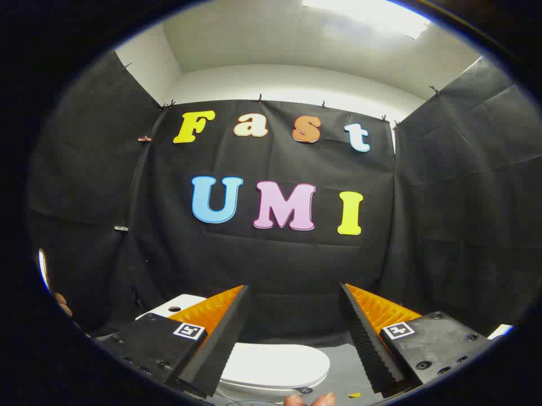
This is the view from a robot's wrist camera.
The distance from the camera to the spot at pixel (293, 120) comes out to 1.23m.
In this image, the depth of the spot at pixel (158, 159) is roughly 1.16m.
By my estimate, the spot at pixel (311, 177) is 1.12m from the camera.
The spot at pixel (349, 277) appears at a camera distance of 0.98m.
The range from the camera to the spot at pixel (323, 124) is 1.22m.
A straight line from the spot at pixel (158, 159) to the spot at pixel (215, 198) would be 0.61m long.
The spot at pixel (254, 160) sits 1.15m from the camera.
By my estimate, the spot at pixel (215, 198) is 1.09m from the camera.
